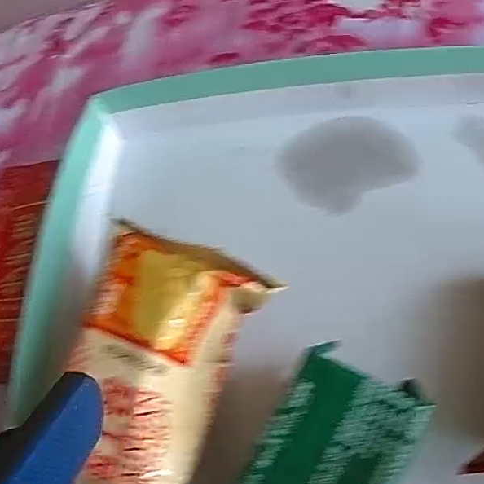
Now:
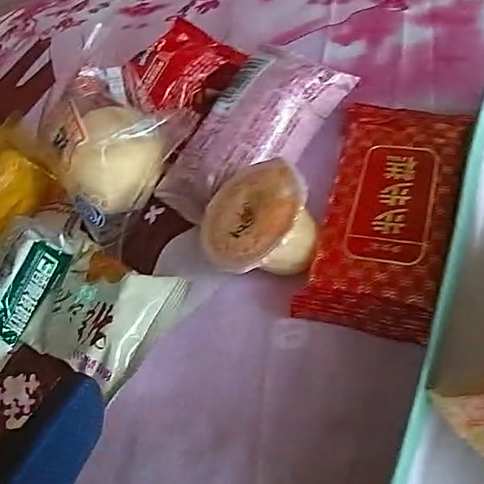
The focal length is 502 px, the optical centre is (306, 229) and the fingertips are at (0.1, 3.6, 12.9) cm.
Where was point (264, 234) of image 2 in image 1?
out of view
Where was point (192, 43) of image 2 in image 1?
out of view
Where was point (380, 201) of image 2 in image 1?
[6, 264]
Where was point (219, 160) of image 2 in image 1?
out of view
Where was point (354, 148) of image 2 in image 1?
out of view
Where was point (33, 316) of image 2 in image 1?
out of view
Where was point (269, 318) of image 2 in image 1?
out of view
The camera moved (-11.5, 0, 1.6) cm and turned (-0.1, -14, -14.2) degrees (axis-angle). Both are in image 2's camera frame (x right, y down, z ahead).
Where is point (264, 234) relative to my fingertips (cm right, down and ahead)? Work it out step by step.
In image 1: out of view, so can't triangulate
Depth: about 18.4 cm
Right of the camera = (x - centre x) * depth / focal length = (264 - 306) * 18.4 / 502 = -1.5 cm
Down from the camera = (y - centre y) * depth / focal length = (234 - 229) * 18.4 / 502 = 0.2 cm
From the fingertips = (right, down, depth) - fingertips = (-1.5, 0.2, 18.4) - (0.1, 3.6, 12.9) = (-1.6, -3.4, 5.5) cm
Between the fingers? no
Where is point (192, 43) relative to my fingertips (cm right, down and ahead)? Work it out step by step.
In image 1: out of view, so can't triangulate
Depth: about 27.0 cm
Right of the camera: about -6.6 cm
Down from the camera: about -10.7 cm
From the fingertips = (right, down, depth) - fingertips = (-6.6, -10.7, 27.0) - (0.1, 3.6, 12.9) = (-6.7, -14.3, 14.1) cm
Between the fingers? no
